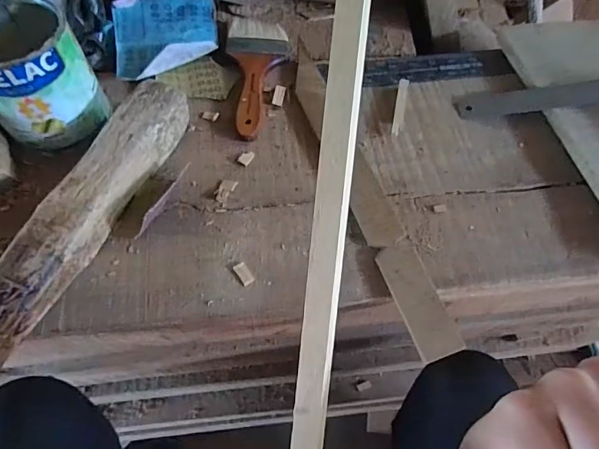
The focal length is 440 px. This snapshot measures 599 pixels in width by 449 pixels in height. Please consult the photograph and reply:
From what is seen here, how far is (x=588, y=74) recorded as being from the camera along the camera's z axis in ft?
1.529

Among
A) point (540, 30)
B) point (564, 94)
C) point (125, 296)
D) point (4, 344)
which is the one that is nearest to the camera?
point (4, 344)

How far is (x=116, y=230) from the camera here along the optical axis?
0.409 metres

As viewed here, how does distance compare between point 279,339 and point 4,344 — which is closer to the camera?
point 4,344

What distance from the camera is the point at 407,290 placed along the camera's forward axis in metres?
0.370

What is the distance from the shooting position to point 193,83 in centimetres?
50.3

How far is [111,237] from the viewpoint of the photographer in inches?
15.96

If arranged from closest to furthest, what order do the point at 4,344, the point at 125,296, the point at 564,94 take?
the point at 4,344
the point at 125,296
the point at 564,94

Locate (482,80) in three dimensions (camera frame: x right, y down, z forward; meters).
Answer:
(0.214, -0.168, 0.498)

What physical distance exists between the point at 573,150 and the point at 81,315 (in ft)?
1.620

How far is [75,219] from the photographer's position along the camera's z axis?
363 millimetres

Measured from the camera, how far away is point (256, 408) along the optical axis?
68.1 centimetres

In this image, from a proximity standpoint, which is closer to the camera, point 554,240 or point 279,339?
point 554,240

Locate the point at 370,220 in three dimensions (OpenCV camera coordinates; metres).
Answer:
(0.067, -0.004, 0.401)

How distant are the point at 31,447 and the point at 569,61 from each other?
0.673 metres

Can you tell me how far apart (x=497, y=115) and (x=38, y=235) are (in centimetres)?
45.9

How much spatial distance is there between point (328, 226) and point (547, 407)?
100 mm

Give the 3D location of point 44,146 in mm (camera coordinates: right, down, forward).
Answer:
(-250, -77, 445)

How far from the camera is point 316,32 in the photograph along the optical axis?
1.825ft

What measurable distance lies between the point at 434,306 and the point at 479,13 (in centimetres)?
69.8

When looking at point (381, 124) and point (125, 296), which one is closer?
point (125, 296)

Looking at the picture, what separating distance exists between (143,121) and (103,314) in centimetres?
17.3

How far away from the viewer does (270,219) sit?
0.415m
